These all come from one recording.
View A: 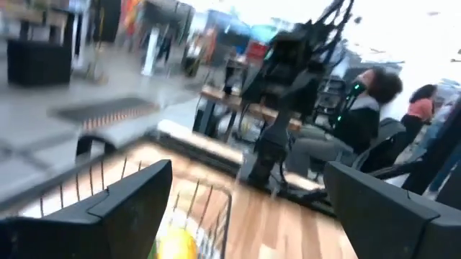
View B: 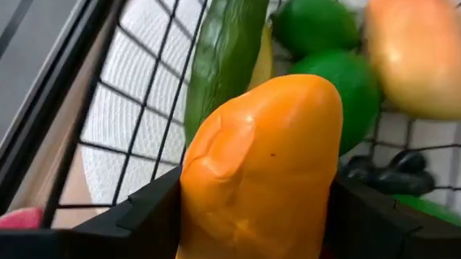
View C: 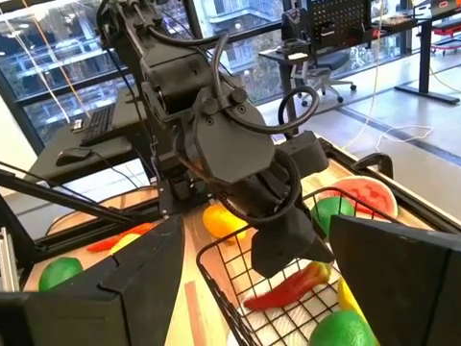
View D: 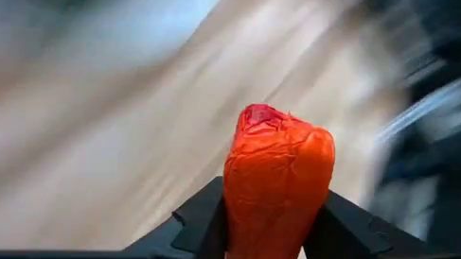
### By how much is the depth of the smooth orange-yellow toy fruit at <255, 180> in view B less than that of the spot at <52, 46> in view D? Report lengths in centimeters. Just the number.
14.4

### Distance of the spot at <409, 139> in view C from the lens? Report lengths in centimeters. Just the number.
252.4

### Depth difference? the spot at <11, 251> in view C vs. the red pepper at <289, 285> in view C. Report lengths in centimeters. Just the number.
19.8

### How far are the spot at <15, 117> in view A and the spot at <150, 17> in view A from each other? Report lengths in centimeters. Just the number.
385.2

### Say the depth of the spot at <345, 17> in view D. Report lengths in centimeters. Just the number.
50.6

